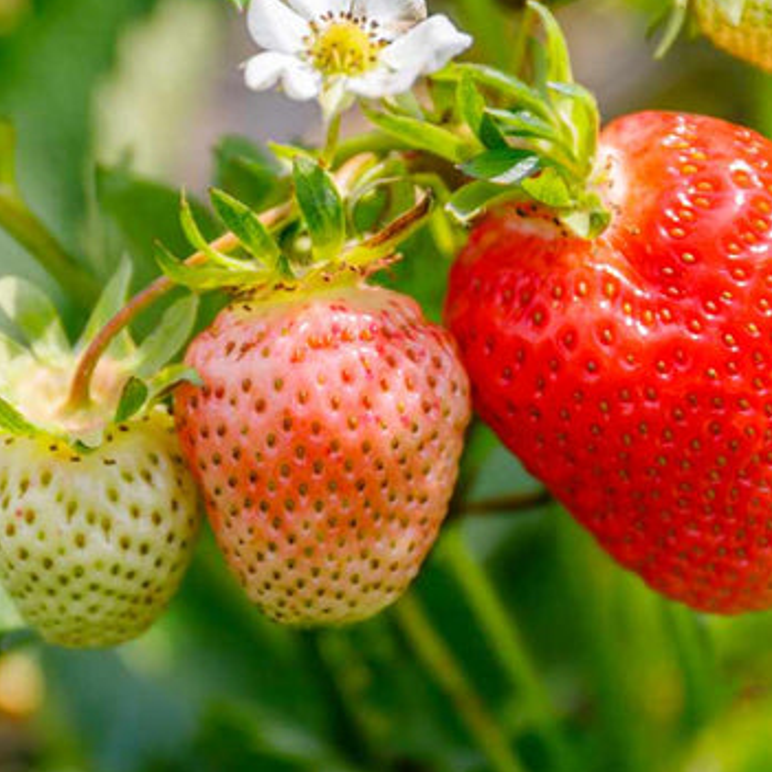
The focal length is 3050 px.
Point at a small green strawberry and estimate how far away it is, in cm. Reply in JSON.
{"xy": [73, 467], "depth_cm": 26.2}
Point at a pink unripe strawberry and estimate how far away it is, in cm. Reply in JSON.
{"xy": [324, 440], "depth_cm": 25.6}
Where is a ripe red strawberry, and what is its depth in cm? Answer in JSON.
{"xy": [691, 364], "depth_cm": 26.5}
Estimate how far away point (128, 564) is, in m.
0.26
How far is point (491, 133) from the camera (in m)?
0.26
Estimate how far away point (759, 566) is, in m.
0.28
